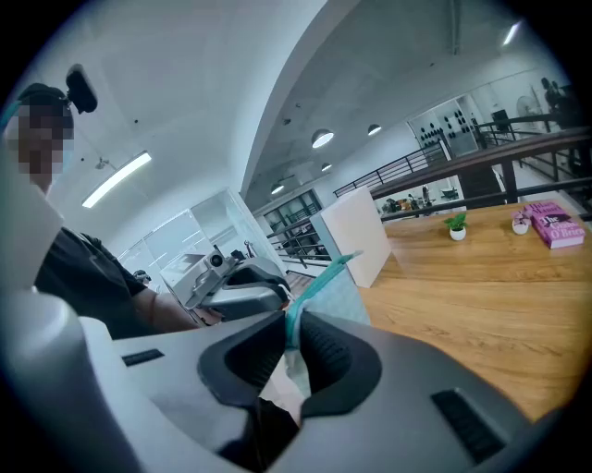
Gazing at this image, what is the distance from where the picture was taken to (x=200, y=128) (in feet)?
5.318

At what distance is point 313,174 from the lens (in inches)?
212.90

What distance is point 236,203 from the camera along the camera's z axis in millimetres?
2694

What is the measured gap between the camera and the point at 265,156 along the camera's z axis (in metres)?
3.733

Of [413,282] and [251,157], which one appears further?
[251,157]

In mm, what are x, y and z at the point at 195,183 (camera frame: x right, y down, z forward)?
(-1993, -1168, 2315)

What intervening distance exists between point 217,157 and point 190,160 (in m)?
0.560

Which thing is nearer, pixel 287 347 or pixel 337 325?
pixel 337 325

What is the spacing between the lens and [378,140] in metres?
4.027

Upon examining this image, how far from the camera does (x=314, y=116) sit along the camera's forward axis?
2973mm

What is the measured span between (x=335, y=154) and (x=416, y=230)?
19.893ft

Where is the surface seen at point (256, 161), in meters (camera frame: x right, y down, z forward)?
(-0.589, -1.219, 1.896)

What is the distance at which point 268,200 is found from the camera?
4930 millimetres

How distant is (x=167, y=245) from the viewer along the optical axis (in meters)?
2.173

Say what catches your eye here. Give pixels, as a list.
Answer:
- zipper pouch [334, 286]

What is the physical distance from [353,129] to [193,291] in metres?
5.944

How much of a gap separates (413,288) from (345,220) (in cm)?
30.4

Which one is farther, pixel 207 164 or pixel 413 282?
pixel 207 164
